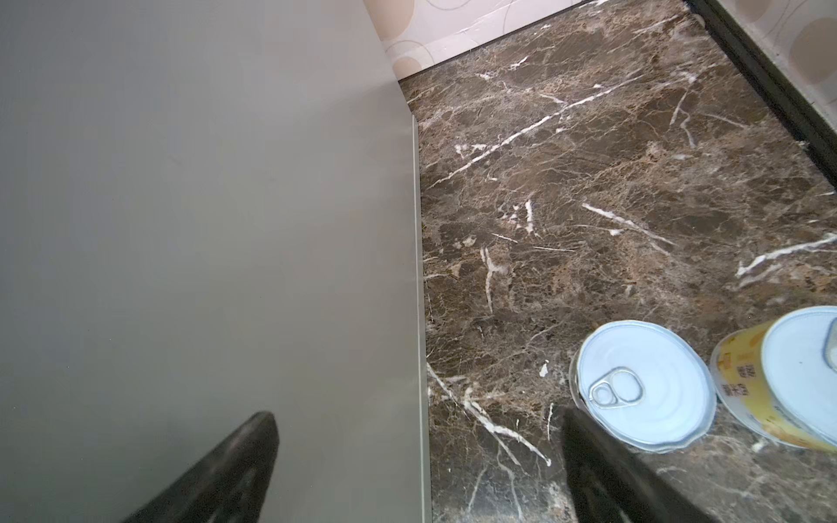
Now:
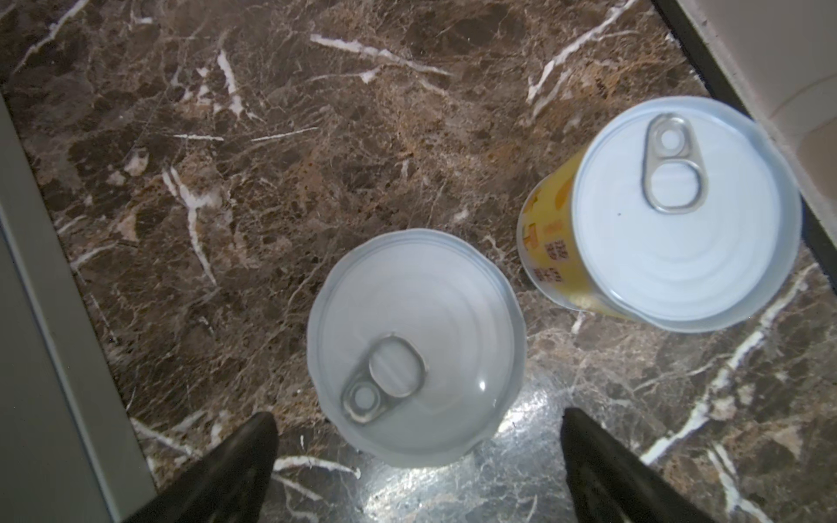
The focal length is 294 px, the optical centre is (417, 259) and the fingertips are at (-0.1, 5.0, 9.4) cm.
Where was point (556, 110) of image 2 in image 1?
[761, 287]
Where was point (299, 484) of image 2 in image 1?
[508, 448]
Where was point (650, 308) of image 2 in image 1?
[829, 433]
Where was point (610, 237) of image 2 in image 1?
[792, 374]
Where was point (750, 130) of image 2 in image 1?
out of view
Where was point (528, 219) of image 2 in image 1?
[724, 350]
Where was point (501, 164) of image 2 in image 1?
[706, 309]
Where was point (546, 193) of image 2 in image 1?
[743, 337]
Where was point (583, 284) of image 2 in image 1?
[767, 400]
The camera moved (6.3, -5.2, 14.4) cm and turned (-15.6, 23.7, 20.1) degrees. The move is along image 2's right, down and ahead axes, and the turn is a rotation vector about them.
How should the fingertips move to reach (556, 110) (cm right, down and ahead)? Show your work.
Same point in image 1: (761, 287)
Lens distortion: small, but non-square pixels can throw off triangulation
Depth by eye ≈ 16.5 cm
Right of the camera ≈ 7.8 cm
Down from the camera ≈ -7.9 cm
Offset = (right, down, depth) - fingertips = (7.8, -7.9, 16.5) - (-0.1, 5.0, 9.4) = (7.9, -12.9, 7.1) cm
Between the fingers? no
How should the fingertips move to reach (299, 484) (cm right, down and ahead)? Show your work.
Same point in image 1: (508, 448)
Lens distortion: small
Without the rotation = (508, 448) rotated by (15.6, -23.7, -20.1) degrees = (419, 327)
Disparity in y = 327 - 484 = -157 px
Pixels from centre = 327 - 259 = 68 px
Depth = (focal length * move down - pixels from centre * move ahead) / disparity = (294 * (-5.2) - 68 * 14.4) / (-157) = (-1528.8 - 979.2) / (-157) = -2508 / (-157) = 16.0 cm
Right of the camera ≈ -6.5 cm
Down from the camera ≈ 11.5 cm
Offset = (right, down, depth) - fingertips = (-6.5, 11.5, 16.0) - (-0.1, 5.0, 9.4) = (-6.4, 6.5, 6.6) cm
Between the fingers? no
